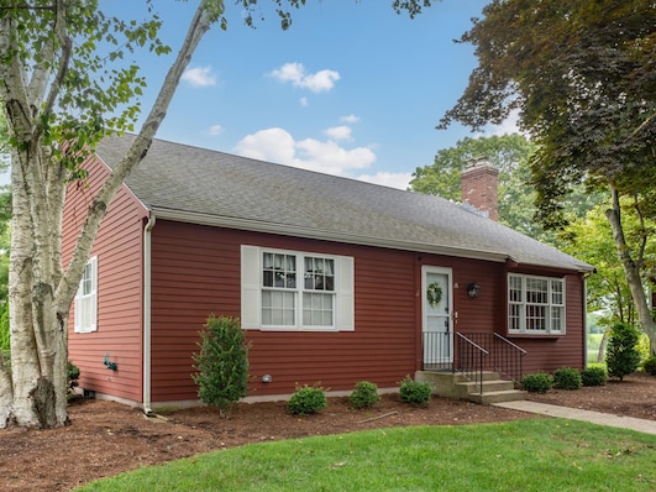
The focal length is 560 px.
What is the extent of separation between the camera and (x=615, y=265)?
17.2 metres

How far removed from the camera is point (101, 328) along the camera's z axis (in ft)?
30.4

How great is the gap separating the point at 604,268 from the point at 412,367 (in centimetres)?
1018

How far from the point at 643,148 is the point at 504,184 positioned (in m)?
25.0

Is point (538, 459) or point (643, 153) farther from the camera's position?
point (643, 153)

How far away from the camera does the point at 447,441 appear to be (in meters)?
6.09

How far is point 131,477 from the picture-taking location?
442cm

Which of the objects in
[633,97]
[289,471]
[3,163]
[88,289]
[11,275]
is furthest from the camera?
[3,163]

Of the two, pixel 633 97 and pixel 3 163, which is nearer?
pixel 633 97

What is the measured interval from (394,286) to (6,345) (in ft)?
32.0

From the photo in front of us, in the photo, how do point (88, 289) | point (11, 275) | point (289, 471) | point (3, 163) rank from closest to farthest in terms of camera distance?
point (289, 471), point (11, 275), point (88, 289), point (3, 163)

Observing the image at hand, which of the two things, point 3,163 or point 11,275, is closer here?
point 11,275

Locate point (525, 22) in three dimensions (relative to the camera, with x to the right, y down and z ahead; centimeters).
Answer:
(307, -347, 894)

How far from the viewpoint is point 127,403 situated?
26.5 feet

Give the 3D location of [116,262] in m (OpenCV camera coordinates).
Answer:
(-3.33, 0.26, 8.75)

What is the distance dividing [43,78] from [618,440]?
26.2ft

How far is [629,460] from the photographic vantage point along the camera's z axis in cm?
569

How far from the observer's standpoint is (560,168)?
8429mm

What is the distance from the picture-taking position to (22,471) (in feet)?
15.0

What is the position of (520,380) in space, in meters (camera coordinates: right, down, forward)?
(3.92, 2.74, 11.65)

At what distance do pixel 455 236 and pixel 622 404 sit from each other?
4285 mm

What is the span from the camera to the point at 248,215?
8.43 meters

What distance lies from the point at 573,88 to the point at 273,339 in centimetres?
581
